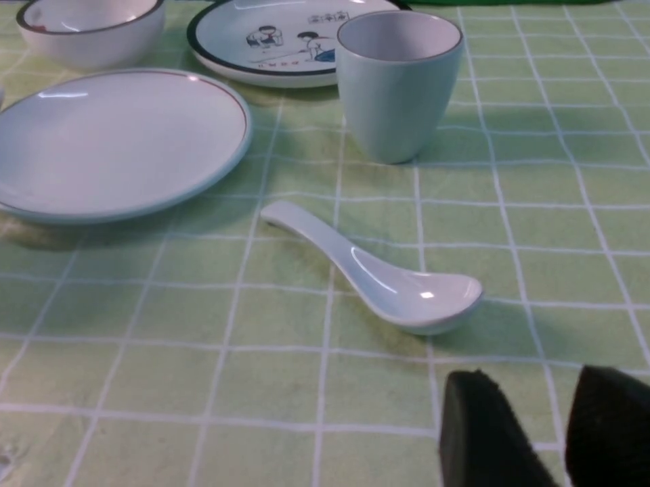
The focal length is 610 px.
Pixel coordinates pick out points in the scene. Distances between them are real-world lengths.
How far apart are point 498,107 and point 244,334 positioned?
0.268 metres

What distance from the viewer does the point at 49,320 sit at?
302 mm

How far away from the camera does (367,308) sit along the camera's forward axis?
0.305m

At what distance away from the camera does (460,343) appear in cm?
28.8

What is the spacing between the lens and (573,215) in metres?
0.357

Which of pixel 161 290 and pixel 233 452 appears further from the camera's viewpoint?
pixel 161 290

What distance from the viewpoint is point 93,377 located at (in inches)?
10.83

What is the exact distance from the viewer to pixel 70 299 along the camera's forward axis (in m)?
0.313

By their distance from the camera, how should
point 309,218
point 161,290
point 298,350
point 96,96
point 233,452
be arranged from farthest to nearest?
point 96,96, point 309,218, point 161,290, point 298,350, point 233,452

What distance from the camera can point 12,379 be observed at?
0.904 feet

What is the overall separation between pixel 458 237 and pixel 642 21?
1.168 feet

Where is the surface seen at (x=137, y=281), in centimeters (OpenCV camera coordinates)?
(-9.9, 2.0, 32.2)

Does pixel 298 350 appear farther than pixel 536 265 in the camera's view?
No

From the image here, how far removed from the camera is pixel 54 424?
0.843 ft

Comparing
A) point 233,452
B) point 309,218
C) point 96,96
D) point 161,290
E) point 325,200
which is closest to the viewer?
point 233,452

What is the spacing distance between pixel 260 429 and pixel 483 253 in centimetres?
15.5

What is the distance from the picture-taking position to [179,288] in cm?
31.7

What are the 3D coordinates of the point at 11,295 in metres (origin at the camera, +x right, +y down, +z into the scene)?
(-0.163, 0.027, 0.315)

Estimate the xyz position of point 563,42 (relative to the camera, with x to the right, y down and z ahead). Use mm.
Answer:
(200, -169, 529)

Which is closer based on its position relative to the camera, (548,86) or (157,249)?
(157,249)

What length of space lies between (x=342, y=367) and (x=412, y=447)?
48 mm

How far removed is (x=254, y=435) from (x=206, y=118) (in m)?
0.246

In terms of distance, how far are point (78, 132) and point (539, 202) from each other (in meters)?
0.304
